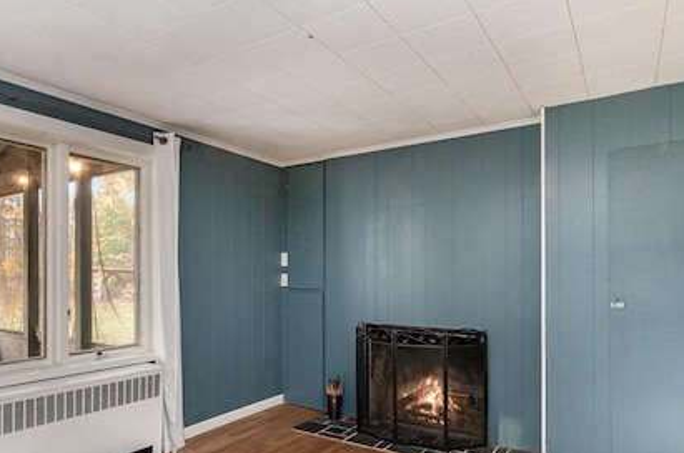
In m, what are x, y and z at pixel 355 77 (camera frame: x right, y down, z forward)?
(0.07, -0.88, 2.93)

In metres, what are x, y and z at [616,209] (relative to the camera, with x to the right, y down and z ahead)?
(1.78, -0.10, 3.29)

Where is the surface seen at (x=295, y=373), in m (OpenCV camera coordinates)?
(-0.49, 1.52, 4.79)

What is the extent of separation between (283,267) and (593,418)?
300cm

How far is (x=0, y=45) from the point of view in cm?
238

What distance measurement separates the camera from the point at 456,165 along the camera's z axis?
13.6 feet

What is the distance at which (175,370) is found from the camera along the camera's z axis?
3.49 m

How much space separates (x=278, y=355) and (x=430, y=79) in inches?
123

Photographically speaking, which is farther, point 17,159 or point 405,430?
point 405,430

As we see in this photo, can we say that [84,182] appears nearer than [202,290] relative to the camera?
Yes

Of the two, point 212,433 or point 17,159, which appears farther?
point 212,433

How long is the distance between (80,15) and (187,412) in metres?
2.96

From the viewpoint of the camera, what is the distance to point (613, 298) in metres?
3.26

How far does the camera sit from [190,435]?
3.73 meters

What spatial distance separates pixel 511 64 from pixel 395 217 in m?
1.84

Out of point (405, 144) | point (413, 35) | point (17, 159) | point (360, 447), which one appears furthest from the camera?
point (405, 144)

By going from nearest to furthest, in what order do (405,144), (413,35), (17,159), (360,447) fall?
(413,35) → (17,159) → (360,447) → (405,144)

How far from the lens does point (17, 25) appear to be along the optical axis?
7.20 ft

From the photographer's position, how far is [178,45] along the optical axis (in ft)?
8.04

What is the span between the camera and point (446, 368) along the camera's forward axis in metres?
3.79

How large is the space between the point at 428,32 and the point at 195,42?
3.79 feet

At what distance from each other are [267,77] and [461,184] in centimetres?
197

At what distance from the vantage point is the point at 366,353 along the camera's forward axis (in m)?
4.15
